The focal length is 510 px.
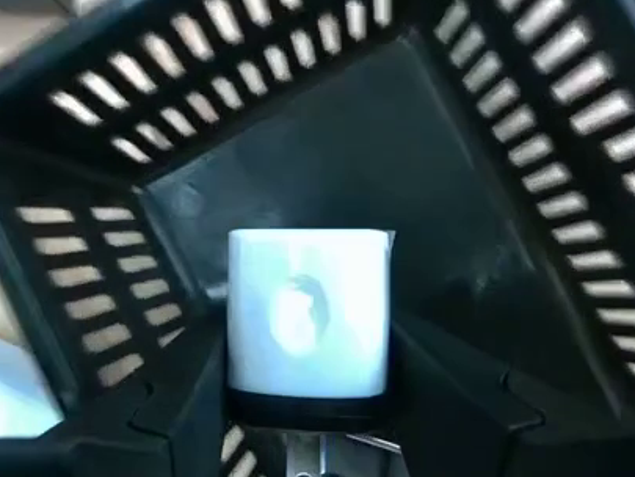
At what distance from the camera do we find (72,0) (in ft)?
0.455

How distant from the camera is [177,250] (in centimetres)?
13.5

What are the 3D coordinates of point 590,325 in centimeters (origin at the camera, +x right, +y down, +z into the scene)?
(6.6, 2.1, 13.0)

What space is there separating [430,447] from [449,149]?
7.8 cm

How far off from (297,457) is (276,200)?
0.211 feet

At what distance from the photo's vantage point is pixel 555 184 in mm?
120

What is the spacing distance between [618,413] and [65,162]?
14.4 cm

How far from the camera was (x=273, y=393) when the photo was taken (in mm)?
86

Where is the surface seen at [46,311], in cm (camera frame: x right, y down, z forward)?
(-5.0, 1.3, 8.9)

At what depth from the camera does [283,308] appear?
0.086 m

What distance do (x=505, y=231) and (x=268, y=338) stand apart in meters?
0.074

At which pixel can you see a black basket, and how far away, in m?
(397, 173), 0.134 m

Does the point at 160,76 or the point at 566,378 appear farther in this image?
the point at 566,378

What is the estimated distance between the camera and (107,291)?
0.108 m

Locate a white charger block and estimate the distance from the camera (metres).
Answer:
(308, 314), 0.086 metres

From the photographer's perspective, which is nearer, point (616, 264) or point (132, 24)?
point (132, 24)

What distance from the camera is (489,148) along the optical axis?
132 mm

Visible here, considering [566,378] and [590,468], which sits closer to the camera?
[590,468]

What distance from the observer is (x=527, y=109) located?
0.381 ft
